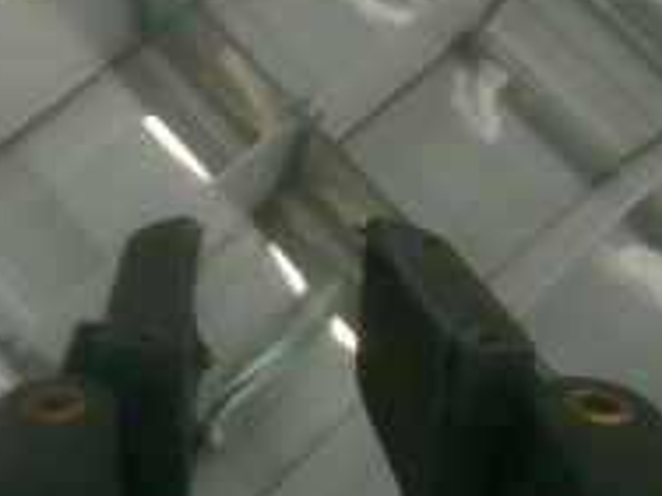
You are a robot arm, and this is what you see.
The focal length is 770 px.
which is deeper the spot at (297, 437) or the spot at (470, 286)
Answer:
the spot at (297, 437)
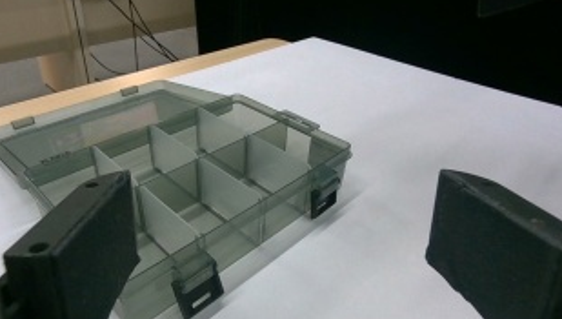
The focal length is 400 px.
which is deeper the spot at (250, 285) or the spot at (390, 185)
Answer:
the spot at (390, 185)
